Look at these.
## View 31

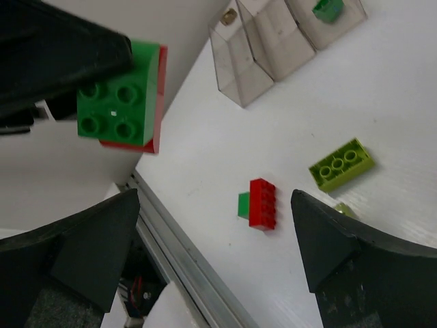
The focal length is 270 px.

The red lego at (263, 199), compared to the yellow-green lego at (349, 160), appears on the left side in the image.
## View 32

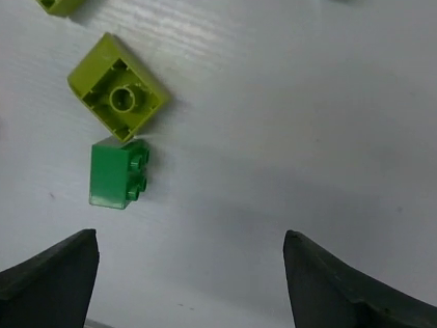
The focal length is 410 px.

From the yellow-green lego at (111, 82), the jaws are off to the right as seen in the photo.
